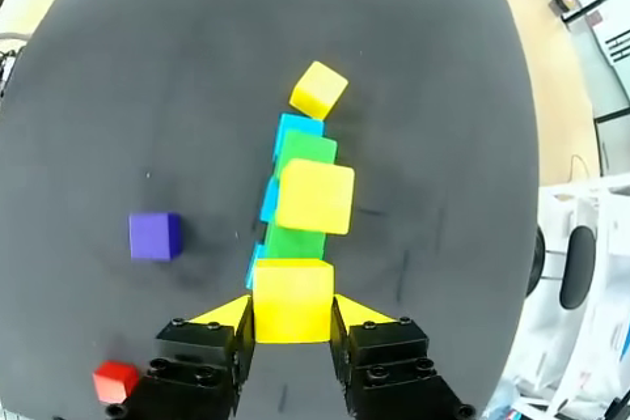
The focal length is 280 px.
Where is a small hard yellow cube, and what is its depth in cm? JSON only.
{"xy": [291, 287], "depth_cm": 10.1}
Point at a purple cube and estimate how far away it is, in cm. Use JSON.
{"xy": [155, 230], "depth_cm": 16.0}
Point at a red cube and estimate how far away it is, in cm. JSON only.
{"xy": [114, 378], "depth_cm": 14.4}
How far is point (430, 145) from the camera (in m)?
0.235
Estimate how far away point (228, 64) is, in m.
0.207
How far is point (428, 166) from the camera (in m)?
0.233
